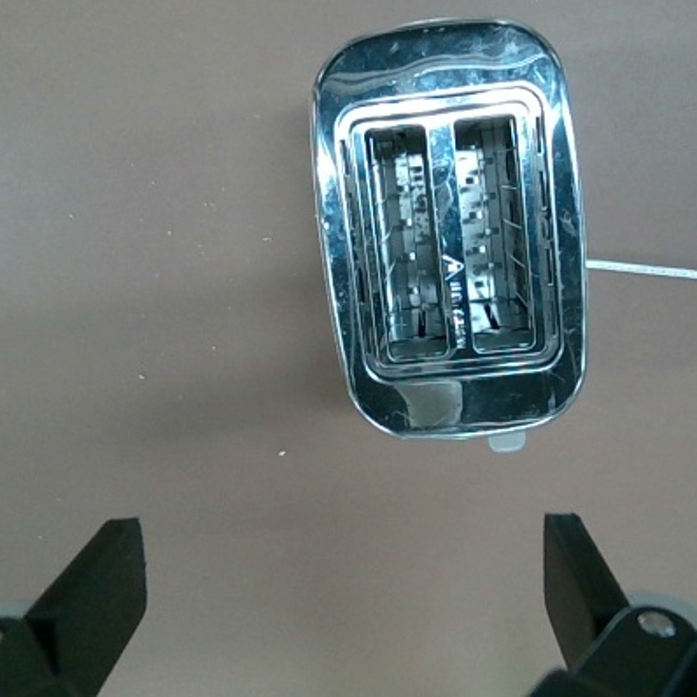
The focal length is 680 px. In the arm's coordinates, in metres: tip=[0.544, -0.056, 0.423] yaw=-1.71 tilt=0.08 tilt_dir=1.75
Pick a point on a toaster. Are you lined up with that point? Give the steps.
Toaster: pixel (449, 246)
Where the gripper would land: (401, 317)
Offset right in the image ≈ 0.029 m
Offset up in the image ≈ 0.045 m
Image right, in the arm's axes = (cos(yaw), sin(yaw)) = (cos(-1.71), sin(-1.71)) = (-0.139, -0.990)
Image up, in the arm's axes = (-sin(yaw), cos(yaw)) = (0.990, -0.139)
Move = offset right × image right + offset up × image up = 0.029 × (-0.139, -0.990) + 0.045 × (0.990, -0.139) = (0.041, -0.035) m
New position = tip + move = (0.544, -0.056) + (0.041, -0.035) = (0.585, -0.091) m
Length of the move = √(0.041² + (-0.035)²) = 0.054 m
Lined up (within 0.02 m)? 0.054 ≥ 0.02, so no
